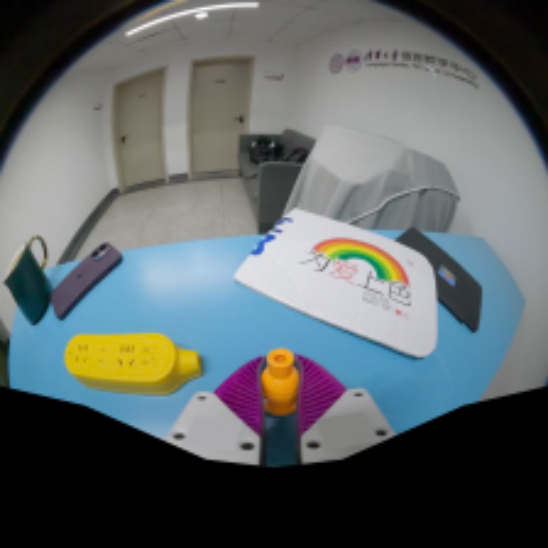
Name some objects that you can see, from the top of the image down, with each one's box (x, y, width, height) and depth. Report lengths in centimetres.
- gray fabric cover: [284, 127, 176, 105]; 58.8 cm
- gray sofa: [237, 130, 79, 102]; 147.0 cm
- black bag: [250, 137, 34, 27]; 216.1 cm
- black bag: [284, 147, 24, 17]; 183.4 cm
- white rainbow board: [235, 208, 203, 149]; 27.4 cm
- yellow power strip: [64, 333, 137, 61]; 15.2 cm

